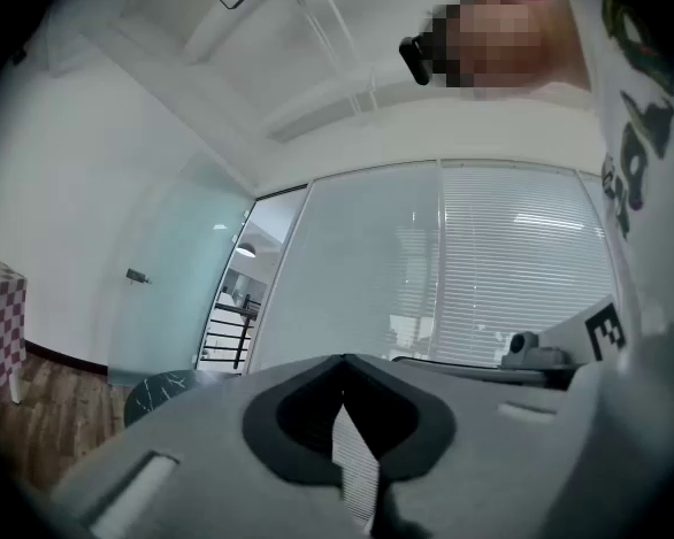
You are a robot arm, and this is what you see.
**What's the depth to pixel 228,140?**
about 62.0 in

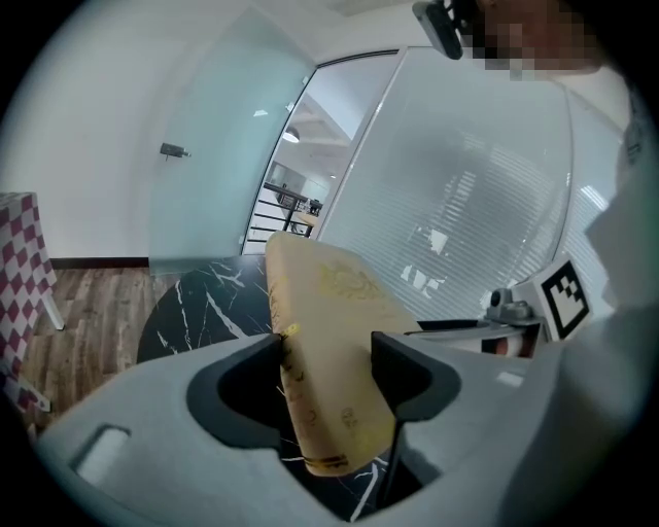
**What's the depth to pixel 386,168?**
about 26.9 in

